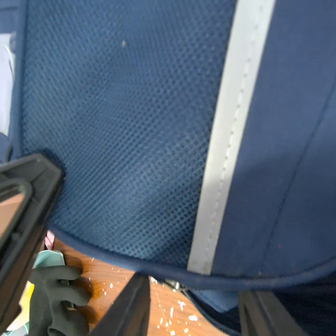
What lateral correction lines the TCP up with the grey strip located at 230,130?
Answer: Right: 0.015 metres
